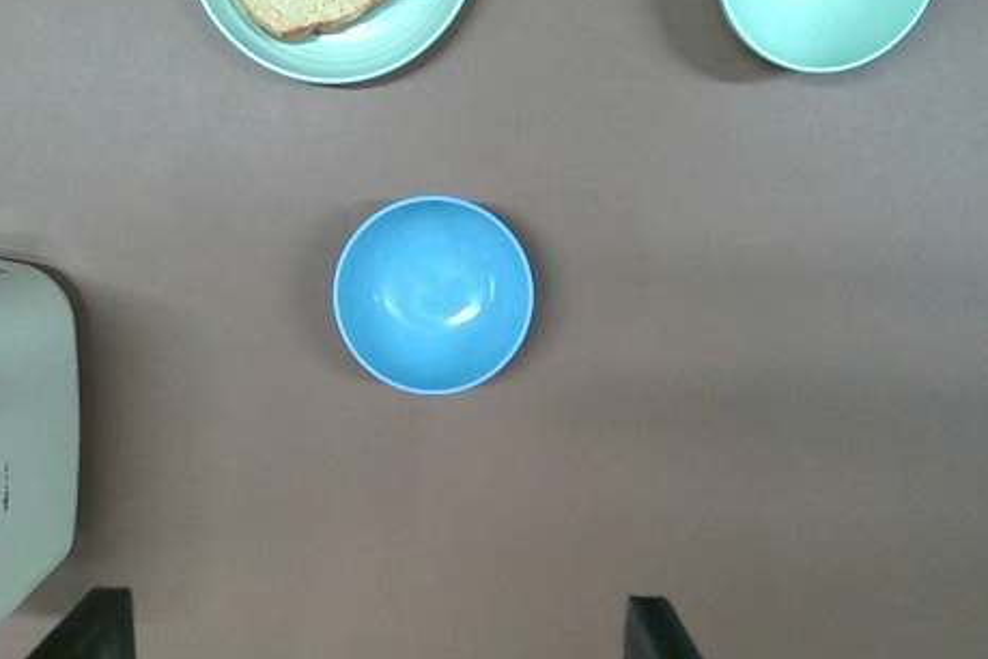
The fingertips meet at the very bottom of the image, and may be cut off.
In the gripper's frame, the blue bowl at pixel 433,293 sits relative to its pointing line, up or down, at 0.046 m up.
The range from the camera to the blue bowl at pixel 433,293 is 0.606 m.
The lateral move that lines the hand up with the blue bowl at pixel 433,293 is 0.010 m to the right.
